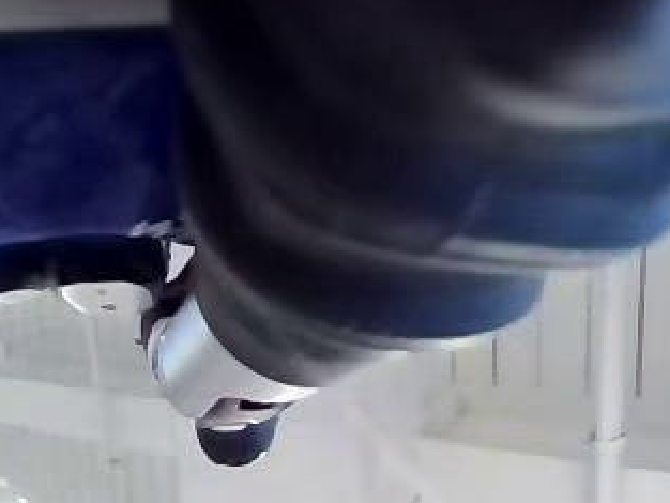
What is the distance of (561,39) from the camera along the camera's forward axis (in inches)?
2.18

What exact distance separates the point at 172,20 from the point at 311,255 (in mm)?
27

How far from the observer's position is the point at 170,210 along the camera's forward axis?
0.076 m

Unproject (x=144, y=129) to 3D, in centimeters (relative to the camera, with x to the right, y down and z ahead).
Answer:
(-2.1, -1.3, 6.9)

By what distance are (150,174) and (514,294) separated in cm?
4.3

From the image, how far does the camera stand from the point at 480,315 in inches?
3.06

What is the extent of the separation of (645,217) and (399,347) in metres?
0.029

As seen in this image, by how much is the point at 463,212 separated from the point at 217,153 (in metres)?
0.024

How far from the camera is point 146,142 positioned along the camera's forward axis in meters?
0.070

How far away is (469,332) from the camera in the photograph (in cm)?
8.0

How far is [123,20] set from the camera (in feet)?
0.212

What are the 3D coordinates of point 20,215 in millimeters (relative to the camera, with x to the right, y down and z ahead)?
(-35, -4, 68)

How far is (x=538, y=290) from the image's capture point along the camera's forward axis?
8.2 cm

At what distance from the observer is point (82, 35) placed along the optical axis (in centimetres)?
6.4

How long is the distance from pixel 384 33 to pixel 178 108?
0.023 m

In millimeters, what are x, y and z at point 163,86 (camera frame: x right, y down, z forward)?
(-18, -17, 67)

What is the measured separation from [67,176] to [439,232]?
0.132ft

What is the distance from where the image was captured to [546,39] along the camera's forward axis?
0.181ft
